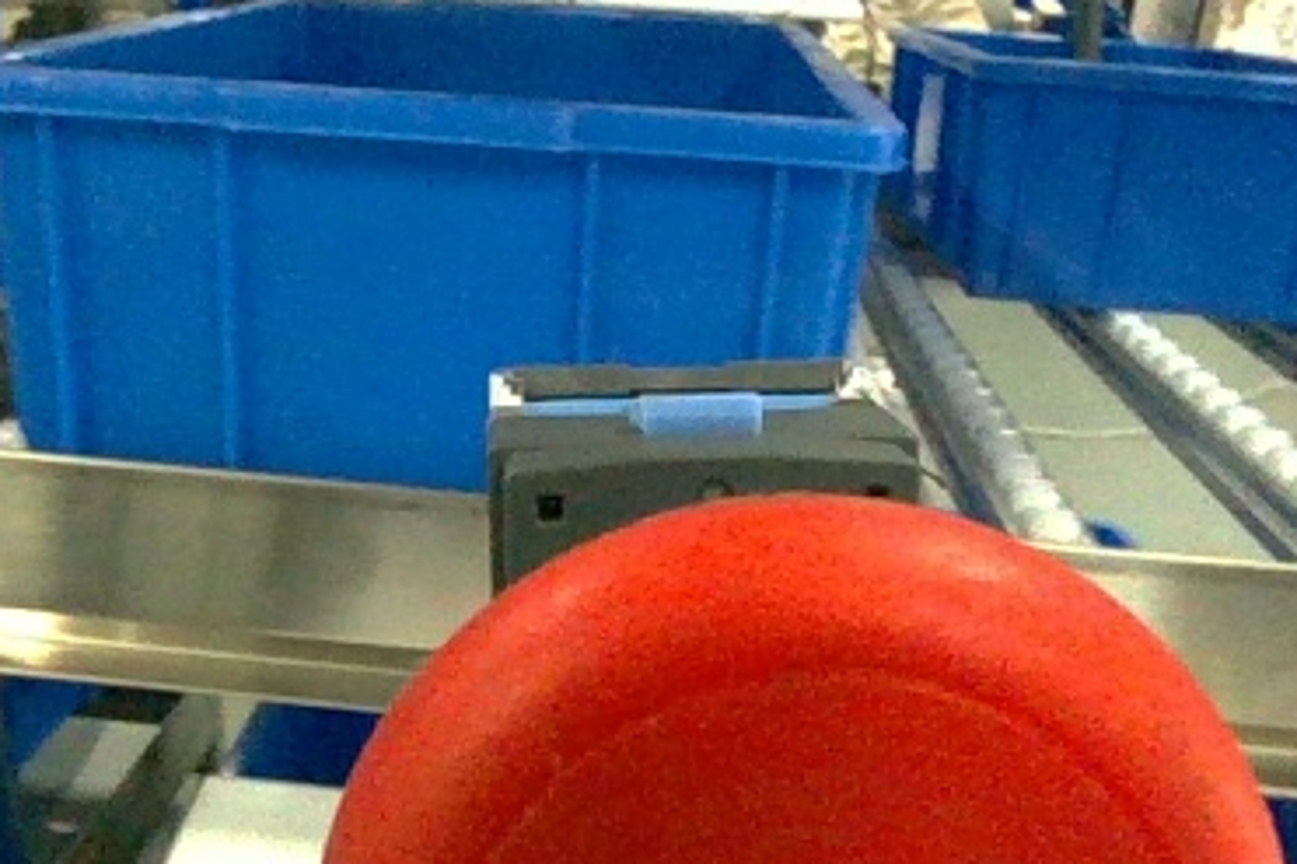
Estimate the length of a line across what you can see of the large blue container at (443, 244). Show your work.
Actual size ≈ 31.8 cm
Opposite edges: (1, 222), (857, 265)
Size in pixels = √((857 - 1)² + (265 - 222)²) = 857 px
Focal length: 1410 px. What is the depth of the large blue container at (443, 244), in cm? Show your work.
Depth = focal length × actual size / size in pixels = 1410 × 31.8 / 857 = 52.3 cm
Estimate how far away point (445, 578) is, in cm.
54.3
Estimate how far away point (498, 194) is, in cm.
49.9
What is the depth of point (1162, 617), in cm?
53.8
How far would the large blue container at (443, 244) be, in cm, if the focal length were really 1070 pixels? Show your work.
Depth = focal length × actual size / size in pixels = 1070 × 31.8 / 857 = 39.7 cm
